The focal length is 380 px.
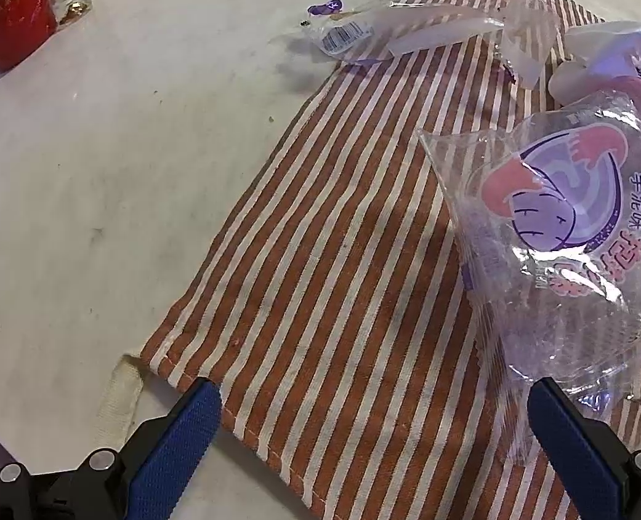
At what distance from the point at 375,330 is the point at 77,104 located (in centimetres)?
26.5

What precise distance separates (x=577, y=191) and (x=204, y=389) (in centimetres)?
13.2

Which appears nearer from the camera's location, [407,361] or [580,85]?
[407,361]

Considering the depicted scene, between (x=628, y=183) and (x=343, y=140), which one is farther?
(x=343, y=140)

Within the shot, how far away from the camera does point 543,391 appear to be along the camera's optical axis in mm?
89

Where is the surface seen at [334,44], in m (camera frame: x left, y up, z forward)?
(-0.004, 0.133, 0.207)

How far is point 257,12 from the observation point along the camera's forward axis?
253 millimetres

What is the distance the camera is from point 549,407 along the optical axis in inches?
3.34

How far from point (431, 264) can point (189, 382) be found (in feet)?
0.337

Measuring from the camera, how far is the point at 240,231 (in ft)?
0.525

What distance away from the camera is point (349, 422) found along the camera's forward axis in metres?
0.122

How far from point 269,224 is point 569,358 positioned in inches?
5.03

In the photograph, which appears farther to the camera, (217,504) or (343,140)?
(343,140)

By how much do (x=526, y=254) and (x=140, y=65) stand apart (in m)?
0.279

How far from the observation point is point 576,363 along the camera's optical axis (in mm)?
104

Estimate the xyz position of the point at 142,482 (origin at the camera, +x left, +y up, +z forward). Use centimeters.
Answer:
(4.0, -4.6, 6.5)

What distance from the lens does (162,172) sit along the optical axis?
0.182 meters

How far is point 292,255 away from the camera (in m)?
0.153

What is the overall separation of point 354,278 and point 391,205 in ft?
0.123

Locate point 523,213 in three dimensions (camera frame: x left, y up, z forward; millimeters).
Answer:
(-63, 15, 107)

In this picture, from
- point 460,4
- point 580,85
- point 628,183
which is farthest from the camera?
point 460,4

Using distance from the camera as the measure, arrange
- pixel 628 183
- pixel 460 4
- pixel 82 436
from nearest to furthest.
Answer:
pixel 628 183 → pixel 82 436 → pixel 460 4

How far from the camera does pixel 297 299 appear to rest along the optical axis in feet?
0.474
